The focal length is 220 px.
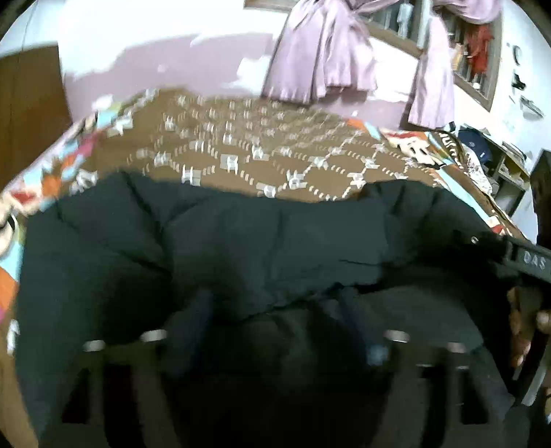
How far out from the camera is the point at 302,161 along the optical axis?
0.38 m

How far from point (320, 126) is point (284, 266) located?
0.57m

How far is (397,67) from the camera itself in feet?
2.56

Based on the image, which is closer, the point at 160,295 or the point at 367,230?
the point at 160,295

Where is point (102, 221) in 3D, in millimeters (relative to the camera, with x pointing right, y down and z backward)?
(-127, -3, -127)

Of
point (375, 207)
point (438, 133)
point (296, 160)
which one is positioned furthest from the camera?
point (438, 133)

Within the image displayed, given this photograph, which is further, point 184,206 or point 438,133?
point 438,133

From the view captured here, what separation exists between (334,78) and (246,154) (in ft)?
2.21

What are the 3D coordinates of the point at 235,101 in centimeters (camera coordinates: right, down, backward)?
(-14.0, -43.8, -70.5)

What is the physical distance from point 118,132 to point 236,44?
600 mm

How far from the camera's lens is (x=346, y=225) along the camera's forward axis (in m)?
0.20

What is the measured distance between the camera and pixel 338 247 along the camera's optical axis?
179 millimetres

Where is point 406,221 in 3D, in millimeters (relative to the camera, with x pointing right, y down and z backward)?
(152, -4, -228)

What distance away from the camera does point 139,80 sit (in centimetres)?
67.5

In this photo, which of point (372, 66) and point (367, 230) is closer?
point (367, 230)

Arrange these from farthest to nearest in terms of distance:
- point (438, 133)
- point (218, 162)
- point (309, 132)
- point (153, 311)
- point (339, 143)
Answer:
point (438, 133), point (309, 132), point (339, 143), point (218, 162), point (153, 311)

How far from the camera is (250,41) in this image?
677 mm

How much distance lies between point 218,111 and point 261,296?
1.999ft

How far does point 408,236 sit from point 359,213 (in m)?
0.06

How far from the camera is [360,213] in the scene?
21.4 cm

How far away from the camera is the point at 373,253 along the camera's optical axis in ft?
0.60

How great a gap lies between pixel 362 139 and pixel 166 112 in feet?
1.62

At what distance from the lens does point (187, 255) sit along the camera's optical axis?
138 millimetres
